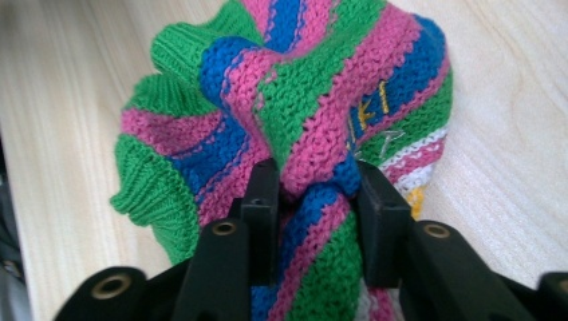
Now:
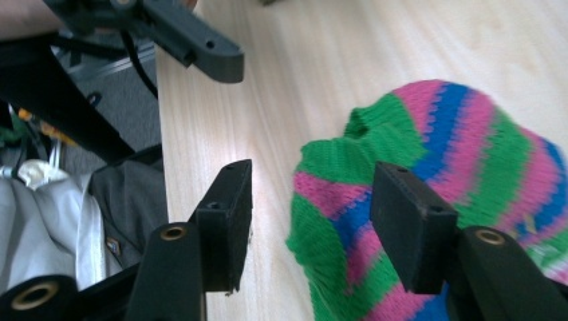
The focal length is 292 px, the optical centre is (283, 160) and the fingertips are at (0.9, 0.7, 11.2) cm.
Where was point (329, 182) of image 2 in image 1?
[172, 118]
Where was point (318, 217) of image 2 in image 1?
[150, 157]
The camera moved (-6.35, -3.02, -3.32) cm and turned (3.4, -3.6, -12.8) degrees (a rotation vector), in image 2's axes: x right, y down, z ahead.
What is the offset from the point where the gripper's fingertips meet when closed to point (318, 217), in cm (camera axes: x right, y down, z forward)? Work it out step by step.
Same point in image 1: (150, 157)
Lens distortion: small
Without the rotation = (150, 157) rotated by (-3.4, 3.6, 12.8) degrees = (174, 147)
Parallax in x = 174 - 318 = -144 px
Pixels from centre = 174 - 283 = -109 px
Depth = (focal length * move right - pixels from centre * move ahead) / parallax = (292 * (-6.35) - (-109) * (-3.32)) / (-144) = (-1854.2 - 361.88) / (-144) = -2216.08 / (-144) = 15.4 cm
Right of the camera = (x - centre x) * depth / focal length = (318 - 283) * 15.4 / 292 = 1.8 cm
Down from the camera = (y - centre y) * depth / focal length = (217 - 160) * 15.4 / 292 = 3.0 cm
From the fingertips = (right, down, depth) - fingertips = (1.8, 3.0, 15.4) - (0.9, 0.7, 11.2) = (0.9, 2.3, 4.2) cm
Is that point where the fingertips would close? no
